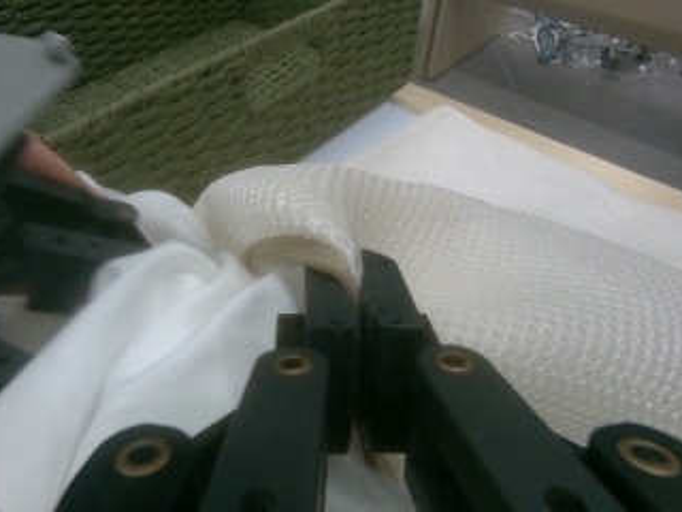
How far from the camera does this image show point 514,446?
56 millimetres

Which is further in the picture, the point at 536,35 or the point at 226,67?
the point at 536,35

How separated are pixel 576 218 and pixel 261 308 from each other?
32.6 cm

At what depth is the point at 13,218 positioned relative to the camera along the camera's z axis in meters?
0.127

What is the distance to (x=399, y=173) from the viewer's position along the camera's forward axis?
0.399 metres

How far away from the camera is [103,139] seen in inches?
9.90

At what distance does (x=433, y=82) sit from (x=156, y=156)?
5.828ft

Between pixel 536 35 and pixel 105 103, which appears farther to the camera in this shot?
pixel 536 35

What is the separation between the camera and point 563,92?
1879 mm

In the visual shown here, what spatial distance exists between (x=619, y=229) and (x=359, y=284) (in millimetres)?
334

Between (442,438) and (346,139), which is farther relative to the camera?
(346,139)

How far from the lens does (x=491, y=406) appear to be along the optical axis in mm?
63

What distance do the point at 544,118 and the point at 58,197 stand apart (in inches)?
74.24

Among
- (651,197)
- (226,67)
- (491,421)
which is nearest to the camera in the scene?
(491,421)

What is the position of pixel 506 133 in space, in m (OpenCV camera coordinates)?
(0.168, -0.126, 0.488)

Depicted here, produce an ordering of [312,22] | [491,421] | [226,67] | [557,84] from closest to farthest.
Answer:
[491,421]
[226,67]
[312,22]
[557,84]

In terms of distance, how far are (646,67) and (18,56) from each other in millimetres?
2495

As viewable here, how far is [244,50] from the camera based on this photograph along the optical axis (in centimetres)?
30.1

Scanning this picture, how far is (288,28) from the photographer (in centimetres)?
32.6

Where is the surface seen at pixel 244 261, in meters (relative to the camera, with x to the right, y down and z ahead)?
(-0.028, 0.002, 0.130)

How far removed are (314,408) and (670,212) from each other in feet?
1.343

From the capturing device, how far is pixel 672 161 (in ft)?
5.373

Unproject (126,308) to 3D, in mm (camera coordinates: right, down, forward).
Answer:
(-52, 13, 109)
